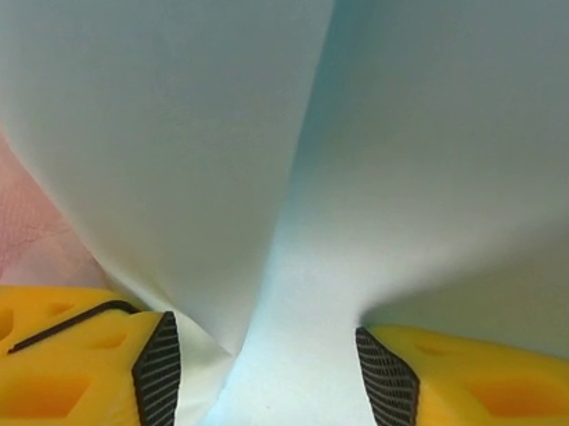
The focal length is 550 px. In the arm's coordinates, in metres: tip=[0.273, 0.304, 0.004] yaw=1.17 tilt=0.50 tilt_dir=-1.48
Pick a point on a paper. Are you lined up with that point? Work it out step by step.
Paper: at (317, 8)
Where the gripper would land: (280, 333)
Offset right in the image: about 0.001 m
Offset up in the image: about 0.057 m
Image right, in the arm's axes = (cos(yaw), sin(yaw)) = (cos(1.17), sin(1.17)) = (0.390, 0.921)
Image up, in the arm's axes = (-sin(yaw), cos(yaw)) = (-0.921, 0.390)
Move = offset right * image right + offset up * image up = 0.001 * (0.390, 0.921) + 0.057 * (-0.921, 0.390) = (-0.052, 0.023) m
New position = tip + move = (0.273, 0.304) + (-0.052, 0.023) = (0.221, 0.327) m
Distance to move = sqrt((-0.052)^2 + 0.023^2) = 0.057 m
Lined up (within 0.02 m)? 0.057 >= 0.02, so no
